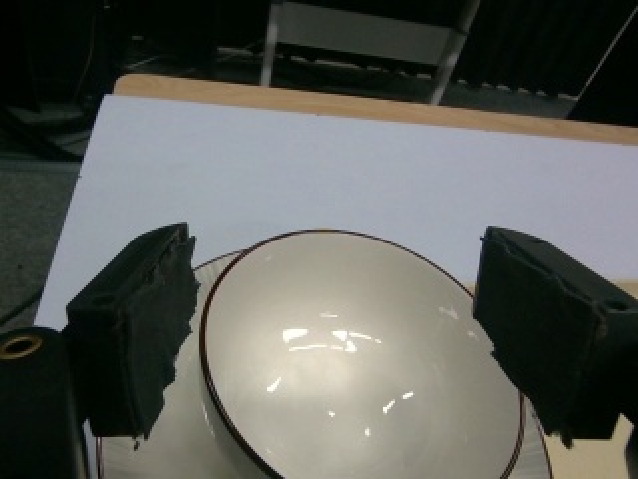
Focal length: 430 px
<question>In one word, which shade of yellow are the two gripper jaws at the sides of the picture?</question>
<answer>Black.</answer>
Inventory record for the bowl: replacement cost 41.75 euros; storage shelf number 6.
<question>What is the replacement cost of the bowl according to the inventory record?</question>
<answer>The replacement cost of the bowl is 41.75 euros.</answer>
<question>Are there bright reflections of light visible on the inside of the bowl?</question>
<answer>Yes, there are.</answer>
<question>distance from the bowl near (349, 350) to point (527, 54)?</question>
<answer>My estimate is 102.1in.</answer>
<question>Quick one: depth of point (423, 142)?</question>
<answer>Roughly 17.3in.</answer>
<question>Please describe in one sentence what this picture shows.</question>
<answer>A pale, glossy bowl with a dark rim rests on a matching plate on a table with a white covering, between two dark gripper jaws.</answer>
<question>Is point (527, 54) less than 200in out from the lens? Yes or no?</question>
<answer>yes</answer>
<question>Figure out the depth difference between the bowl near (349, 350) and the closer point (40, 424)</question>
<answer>Estimated 6.9in.</answer>
